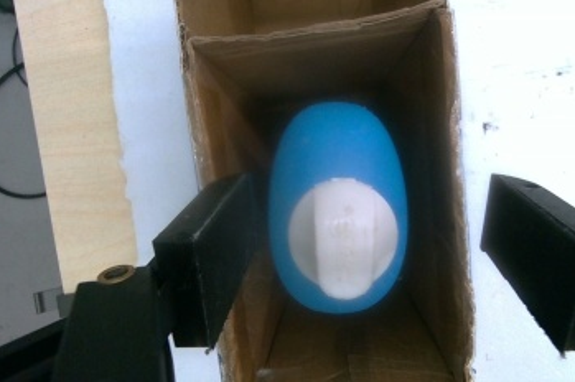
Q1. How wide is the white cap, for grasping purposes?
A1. 31 mm

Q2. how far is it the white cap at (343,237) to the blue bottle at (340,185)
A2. 16 mm

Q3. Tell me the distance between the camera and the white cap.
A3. 96 mm

